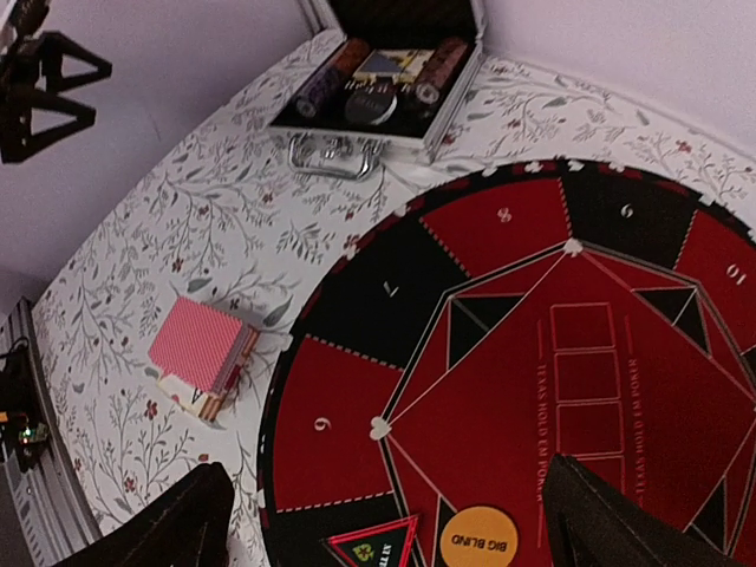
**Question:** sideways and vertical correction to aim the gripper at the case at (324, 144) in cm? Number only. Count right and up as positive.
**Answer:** -6.1, +4.4

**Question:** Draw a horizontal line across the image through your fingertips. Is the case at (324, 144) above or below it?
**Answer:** above

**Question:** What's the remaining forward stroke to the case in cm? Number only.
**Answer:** 38.1

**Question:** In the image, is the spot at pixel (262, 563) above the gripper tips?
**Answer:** no

